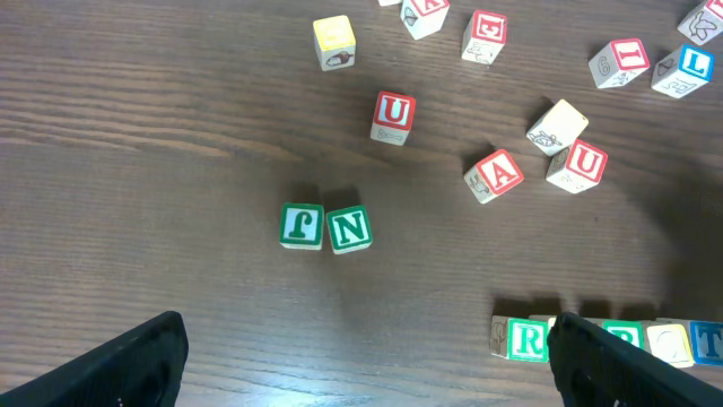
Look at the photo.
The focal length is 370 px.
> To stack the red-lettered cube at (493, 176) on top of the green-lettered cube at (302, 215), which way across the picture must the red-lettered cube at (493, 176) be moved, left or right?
left
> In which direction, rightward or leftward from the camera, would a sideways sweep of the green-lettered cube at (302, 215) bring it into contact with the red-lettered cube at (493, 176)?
rightward
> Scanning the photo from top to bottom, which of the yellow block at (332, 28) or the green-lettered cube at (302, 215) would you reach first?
the yellow block
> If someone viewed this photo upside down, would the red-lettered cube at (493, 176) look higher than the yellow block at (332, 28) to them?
yes
